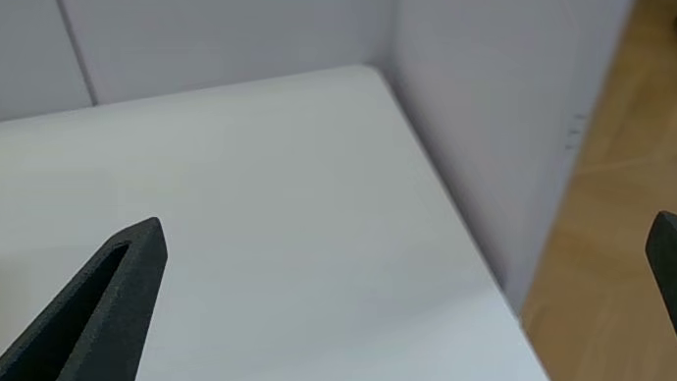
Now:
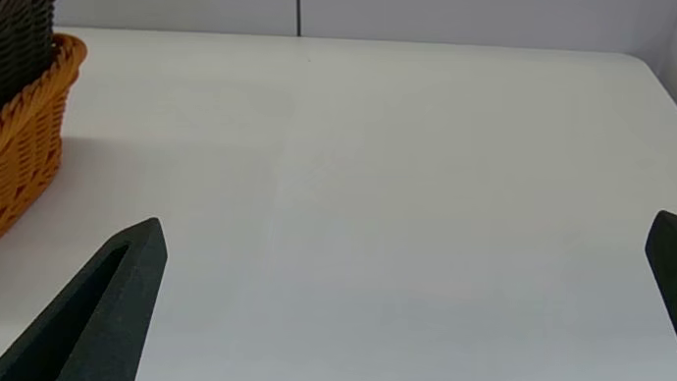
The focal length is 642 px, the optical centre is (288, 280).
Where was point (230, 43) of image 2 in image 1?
[39, 124]
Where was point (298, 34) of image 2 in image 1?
[94, 102]
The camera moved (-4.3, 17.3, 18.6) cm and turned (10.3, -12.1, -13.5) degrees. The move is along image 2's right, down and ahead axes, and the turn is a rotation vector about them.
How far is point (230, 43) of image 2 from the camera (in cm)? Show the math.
In image 1: (39, 124)
Lens distortion: small
Without the rotation = (39, 124) rotated by (-10.3, 12.1, 13.5) degrees = (216, 213)
Shift in y = 213 - 43 = 170 px
Pixels from centre = 213 - 280 = -67 px
Depth = (focal length * move down - pixels from centre * move ahead) / shift = (642 * 17.3 - (-67) * 18.6) / 170 = (11106.6 - (-1246.2)) / 170 = 12352.8 / 170 = 72.7 cm
